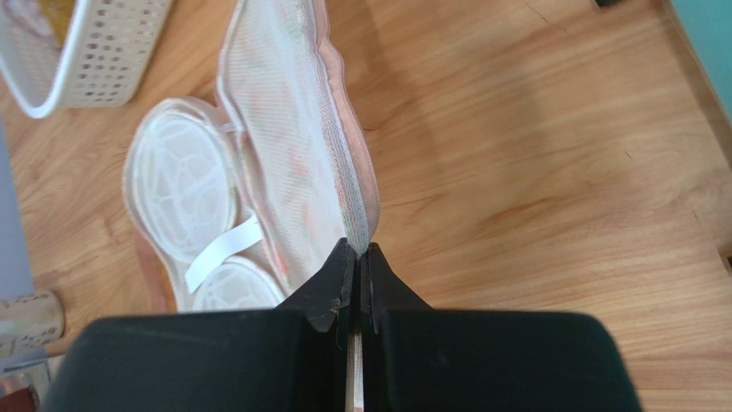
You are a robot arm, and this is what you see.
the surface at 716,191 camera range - 17.1 centimetres
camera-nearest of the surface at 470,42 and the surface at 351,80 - The surface at 470,42
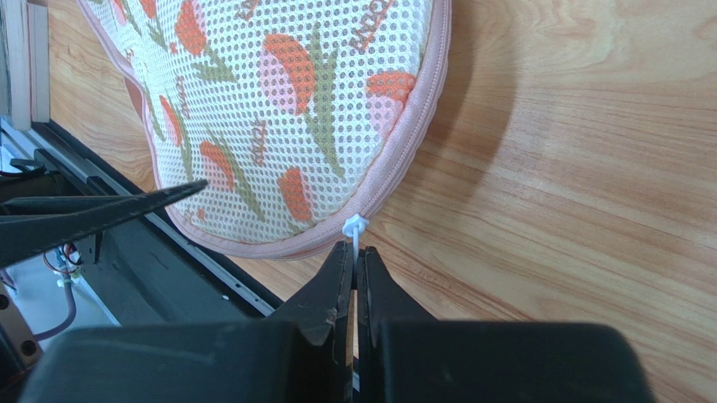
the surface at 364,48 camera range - 13.1 centimetres
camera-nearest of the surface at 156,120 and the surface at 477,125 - The surface at 477,125
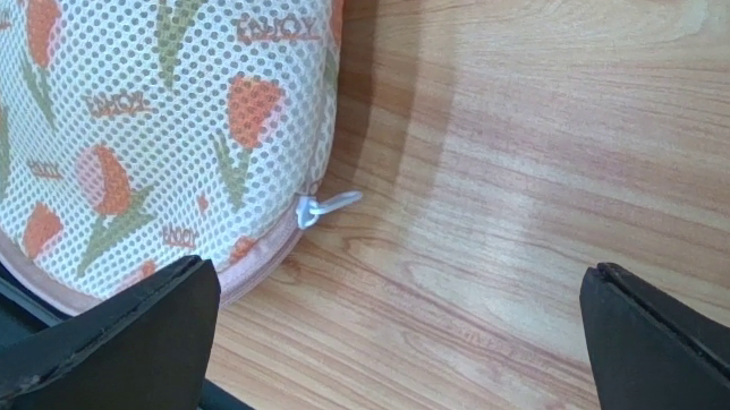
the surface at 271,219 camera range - 21.7 centimetres
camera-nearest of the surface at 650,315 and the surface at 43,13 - The surface at 650,315
